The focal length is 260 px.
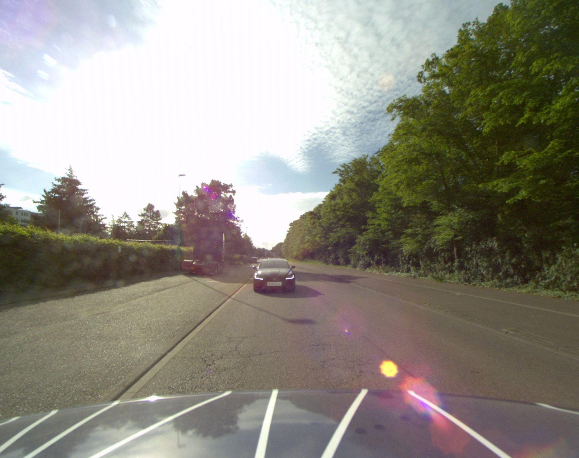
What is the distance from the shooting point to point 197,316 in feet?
23.0

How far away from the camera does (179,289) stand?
471 inches

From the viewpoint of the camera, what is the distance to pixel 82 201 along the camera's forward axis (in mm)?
32671

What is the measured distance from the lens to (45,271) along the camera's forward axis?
31.3 feet

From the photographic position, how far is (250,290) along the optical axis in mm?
13079

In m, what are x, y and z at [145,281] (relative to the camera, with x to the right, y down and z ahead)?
(-8.15, 2.96, 14.20)

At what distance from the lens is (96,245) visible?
491 inches

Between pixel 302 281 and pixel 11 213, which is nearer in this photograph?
pixel 302 281

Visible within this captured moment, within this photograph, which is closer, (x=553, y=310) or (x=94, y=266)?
(x=553, y=310)

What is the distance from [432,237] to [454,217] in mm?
2169

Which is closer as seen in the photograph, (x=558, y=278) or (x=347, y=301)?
(x=347, y=301)

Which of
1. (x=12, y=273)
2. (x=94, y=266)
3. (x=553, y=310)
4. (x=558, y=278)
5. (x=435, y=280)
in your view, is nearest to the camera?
(x=553, y=310)

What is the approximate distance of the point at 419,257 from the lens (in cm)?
2119

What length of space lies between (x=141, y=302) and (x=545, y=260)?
15.7m

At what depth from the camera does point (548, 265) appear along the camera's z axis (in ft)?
37.1

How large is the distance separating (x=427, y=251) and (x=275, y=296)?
490 inches

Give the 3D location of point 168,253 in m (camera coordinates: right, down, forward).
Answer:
(-10.14, 2.09, 21.35)

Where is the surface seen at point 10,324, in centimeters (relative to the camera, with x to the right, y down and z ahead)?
(-624, 213, 537)

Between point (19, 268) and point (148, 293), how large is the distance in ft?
13.5

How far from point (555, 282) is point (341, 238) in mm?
23123

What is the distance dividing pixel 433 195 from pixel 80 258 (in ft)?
60.2

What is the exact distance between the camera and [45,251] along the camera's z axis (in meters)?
9.58

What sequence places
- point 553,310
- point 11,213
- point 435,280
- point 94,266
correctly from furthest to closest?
point 11,213 → point 435,280 → point 94,266 → point 553,310
